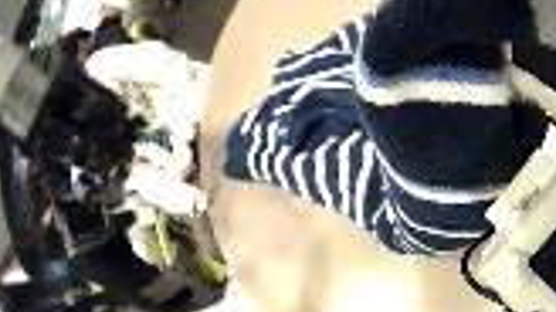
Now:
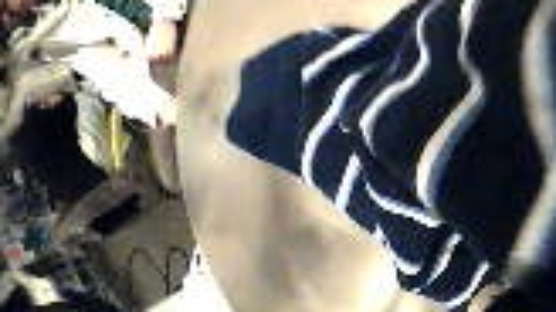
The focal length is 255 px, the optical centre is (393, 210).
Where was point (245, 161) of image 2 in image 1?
[239, 190]
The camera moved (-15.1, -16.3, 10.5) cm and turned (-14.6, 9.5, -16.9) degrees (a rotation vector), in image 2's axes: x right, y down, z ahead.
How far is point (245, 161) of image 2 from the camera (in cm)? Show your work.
In image 1: (239, 190)
Lens distortion: too large to triangulate
Depth by eye ≈ 21.3 cm
